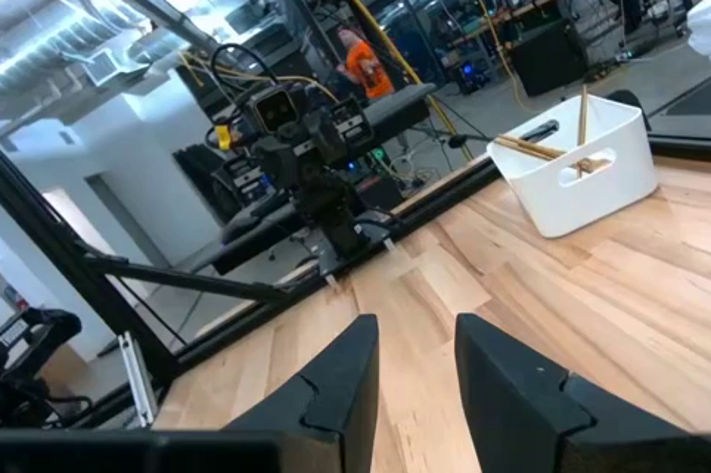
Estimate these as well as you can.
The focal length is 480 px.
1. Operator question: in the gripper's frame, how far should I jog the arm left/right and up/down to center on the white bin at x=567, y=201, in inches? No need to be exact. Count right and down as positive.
+7, +3
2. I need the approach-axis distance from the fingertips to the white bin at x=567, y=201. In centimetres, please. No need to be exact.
37
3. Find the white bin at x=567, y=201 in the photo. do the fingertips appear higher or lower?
lower
